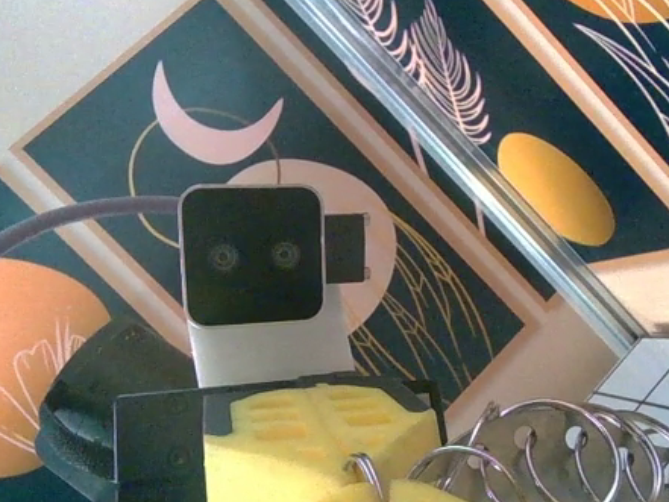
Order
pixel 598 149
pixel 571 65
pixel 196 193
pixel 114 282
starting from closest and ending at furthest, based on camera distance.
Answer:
pixel 196 193, pixel 571 65, pixel 598 149, pixel 114 282

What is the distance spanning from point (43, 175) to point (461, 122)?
0.524 metres

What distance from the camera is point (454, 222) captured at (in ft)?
2.677

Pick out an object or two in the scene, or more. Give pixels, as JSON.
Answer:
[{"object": "keyring", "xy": [648, 449]}]

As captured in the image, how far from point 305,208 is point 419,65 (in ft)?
2.060

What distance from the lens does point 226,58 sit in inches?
31.73

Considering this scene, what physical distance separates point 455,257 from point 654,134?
13.06 inches

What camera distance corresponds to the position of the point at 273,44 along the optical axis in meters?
0.815

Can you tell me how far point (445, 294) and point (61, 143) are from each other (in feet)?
1.712

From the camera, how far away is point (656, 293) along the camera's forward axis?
704 mm

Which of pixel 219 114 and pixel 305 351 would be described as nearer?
pixel 305 351

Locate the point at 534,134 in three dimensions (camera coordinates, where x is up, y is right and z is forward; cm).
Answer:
(13.1, 22.6, 67.1)

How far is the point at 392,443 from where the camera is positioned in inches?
4.33

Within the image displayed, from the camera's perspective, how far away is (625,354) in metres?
0.751

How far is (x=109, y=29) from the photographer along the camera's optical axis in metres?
0.790

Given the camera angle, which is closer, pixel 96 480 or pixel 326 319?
pixel 326 319

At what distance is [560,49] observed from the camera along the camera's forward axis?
0.544 meters

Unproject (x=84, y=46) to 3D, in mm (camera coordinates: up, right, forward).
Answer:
(253, -310, 784)
